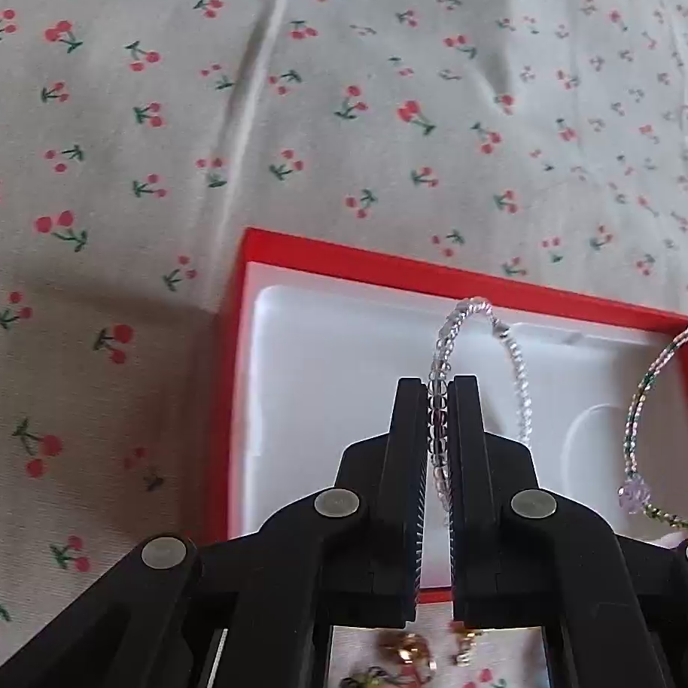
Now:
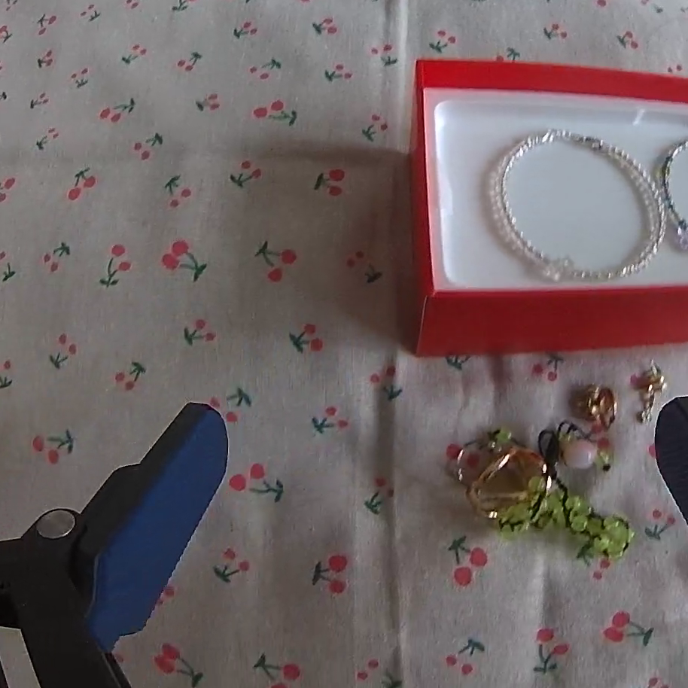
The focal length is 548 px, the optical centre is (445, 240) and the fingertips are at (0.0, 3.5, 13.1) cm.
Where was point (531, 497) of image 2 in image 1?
out of view
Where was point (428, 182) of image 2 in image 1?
[235, 410]
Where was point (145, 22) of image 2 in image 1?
out of view
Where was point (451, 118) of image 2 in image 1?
[278, 309]
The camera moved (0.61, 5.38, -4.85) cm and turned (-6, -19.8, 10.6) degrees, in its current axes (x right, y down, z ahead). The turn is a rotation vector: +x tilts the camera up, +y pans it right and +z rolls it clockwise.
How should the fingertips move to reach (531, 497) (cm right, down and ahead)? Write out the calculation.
In image 1: out of view, so can't triangulate
Depth by eye ≈ 17.3 cm
Right of the camera ≈ 3.0 cm
Down from the camera ≈ 8.9 cm
From the fingertips = (right, down, depth) − fingertips = (3.0, 8.9, 17.3) − (0.0, 3.5, 13.1) = (3.0, 5.4, 4.2) cm
Between the fingers? no
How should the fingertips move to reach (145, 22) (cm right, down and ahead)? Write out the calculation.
In image 1: out of view, so can't triangulate
Depth by eye ≈ 24.5 cm
Right of the camera ≈ -16.1 cm
Down from the camera ≈ -11.7 cm
From the fingertips = (right, down, depth) − fingertips = (-16.1, -11.7, 24.5) − (0.0, 3.5, 13.1) = (-16.1, -15.2, 11.4) cm
Between the fingers? no
